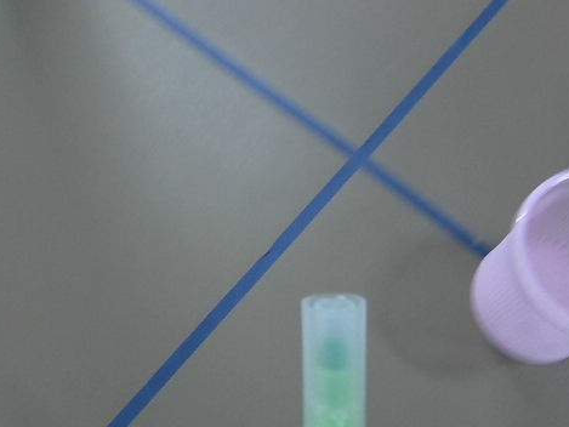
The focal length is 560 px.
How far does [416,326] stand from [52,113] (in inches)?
12.56

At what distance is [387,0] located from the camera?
0.470m

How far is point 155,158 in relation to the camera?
427mm

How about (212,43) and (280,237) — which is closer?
(280,237)

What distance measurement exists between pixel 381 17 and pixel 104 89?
23.0 cm

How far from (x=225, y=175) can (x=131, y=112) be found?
0.307ft

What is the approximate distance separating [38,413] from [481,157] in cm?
35.2

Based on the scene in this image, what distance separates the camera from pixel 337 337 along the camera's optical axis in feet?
0.479

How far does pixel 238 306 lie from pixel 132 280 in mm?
77

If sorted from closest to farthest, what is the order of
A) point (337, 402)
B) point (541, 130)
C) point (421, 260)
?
point (337, 402), point (421, 260), point (541, 130)

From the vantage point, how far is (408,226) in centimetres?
39.6

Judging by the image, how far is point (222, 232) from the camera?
1.320 feet

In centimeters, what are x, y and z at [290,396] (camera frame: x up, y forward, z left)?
(-11.7, 35.7, -0.4)

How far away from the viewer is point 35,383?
36.9cm

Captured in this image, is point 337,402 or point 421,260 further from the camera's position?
point 421,260

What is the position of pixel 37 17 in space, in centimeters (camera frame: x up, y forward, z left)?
(16.4, 48.3, 20.8)

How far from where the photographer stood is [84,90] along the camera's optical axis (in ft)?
1.488

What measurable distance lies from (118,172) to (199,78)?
0.099 metres

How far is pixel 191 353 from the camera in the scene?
371mm

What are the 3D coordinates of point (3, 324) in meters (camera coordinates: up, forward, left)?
(-0.076, 0.386, 0.192)

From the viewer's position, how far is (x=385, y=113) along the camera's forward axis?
431 mm

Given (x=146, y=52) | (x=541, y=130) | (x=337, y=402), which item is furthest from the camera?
(x=146, y=52)

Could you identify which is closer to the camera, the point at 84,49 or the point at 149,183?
the point at 149,183
